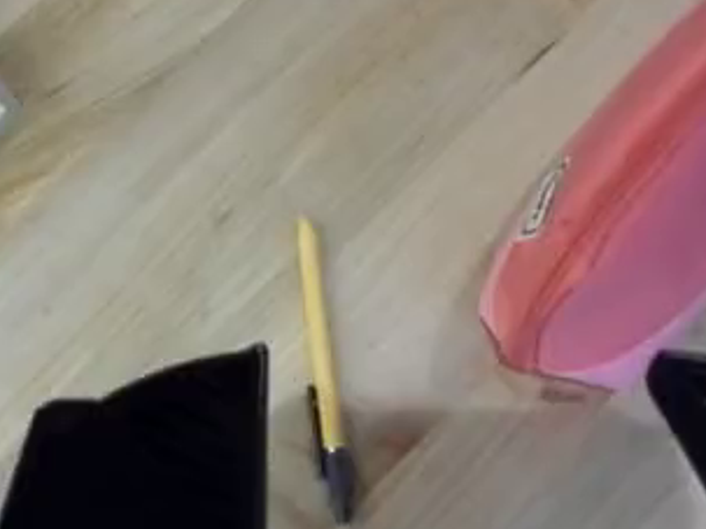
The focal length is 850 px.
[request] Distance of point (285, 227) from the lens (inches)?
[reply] 16.7 inches
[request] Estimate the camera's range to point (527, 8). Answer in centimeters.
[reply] 44.7 centimeters
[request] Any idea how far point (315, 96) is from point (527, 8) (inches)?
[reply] 4.5 inches
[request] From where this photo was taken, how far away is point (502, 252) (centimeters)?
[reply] 39.9 centimeters
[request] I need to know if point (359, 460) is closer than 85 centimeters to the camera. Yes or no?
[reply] Yes
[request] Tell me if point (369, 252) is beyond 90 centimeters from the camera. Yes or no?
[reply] No
